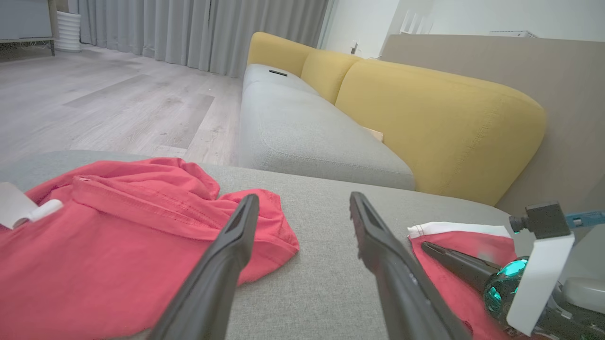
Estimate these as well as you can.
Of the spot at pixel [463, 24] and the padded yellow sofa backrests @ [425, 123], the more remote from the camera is the spot at pixel [463, 24].
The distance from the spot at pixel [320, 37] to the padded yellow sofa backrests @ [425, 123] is 120.7 in.
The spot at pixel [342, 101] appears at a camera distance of 61.3 in.
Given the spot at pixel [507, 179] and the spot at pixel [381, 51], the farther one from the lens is the spot at pixel [381, 51].
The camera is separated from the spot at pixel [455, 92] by 30.3 in.
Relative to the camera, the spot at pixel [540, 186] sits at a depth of 29.1 in.
